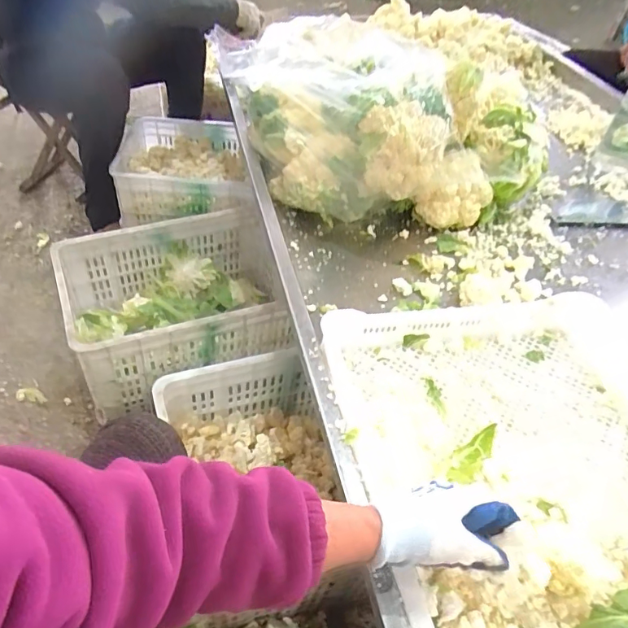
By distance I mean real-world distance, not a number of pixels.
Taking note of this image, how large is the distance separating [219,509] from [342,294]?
523 millimetres

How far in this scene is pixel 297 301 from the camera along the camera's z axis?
0.708 m

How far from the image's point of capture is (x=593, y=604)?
49.0 cm

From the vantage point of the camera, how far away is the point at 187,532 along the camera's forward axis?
0.325 metres

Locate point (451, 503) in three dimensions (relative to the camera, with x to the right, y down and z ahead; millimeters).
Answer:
(117, 170, 432)

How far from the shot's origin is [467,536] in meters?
0.413

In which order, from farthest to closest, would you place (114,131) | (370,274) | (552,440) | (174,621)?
(114,131) > (370,274) > (552,440) > (174,621)

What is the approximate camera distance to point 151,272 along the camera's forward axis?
1.142 metres

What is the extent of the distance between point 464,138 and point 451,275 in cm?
24.8

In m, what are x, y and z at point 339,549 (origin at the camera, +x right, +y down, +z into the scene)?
(0.019, 0.199, 0.390)

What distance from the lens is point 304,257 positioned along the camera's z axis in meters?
0.855

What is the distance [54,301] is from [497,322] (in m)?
1.056

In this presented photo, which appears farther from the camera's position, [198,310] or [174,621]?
[198,310]

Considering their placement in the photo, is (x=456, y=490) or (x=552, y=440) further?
(x=552, y=440)

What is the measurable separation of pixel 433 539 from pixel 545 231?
74.1cm

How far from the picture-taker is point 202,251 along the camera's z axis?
1170 millimetres

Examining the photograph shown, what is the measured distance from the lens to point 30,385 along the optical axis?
1.006 m

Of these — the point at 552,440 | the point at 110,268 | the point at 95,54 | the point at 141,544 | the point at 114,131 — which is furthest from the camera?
the point at 114,131

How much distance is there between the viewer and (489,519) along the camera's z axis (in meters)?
0.435

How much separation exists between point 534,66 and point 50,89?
53.12 inches

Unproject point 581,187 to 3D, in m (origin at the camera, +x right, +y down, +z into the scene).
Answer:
(0.540, -0.257, 1.111)

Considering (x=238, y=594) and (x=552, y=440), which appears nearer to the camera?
(x=238, y=594)

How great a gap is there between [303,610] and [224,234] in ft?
2.711
